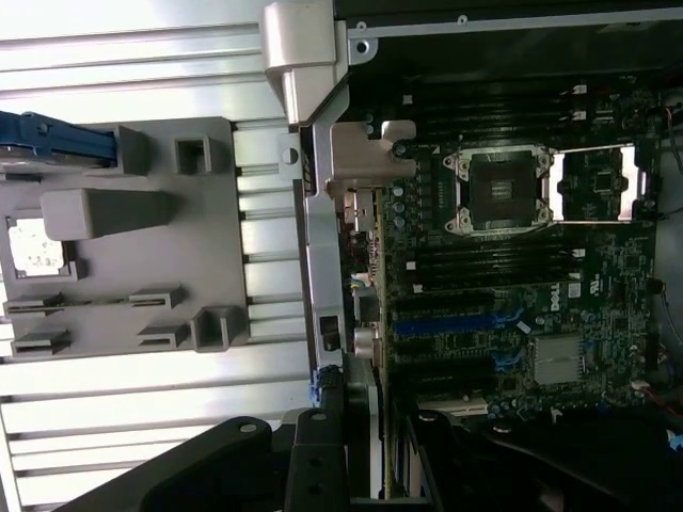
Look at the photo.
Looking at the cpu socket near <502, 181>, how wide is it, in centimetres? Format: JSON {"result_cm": 8.2}
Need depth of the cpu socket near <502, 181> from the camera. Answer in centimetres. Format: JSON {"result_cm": 36.2}
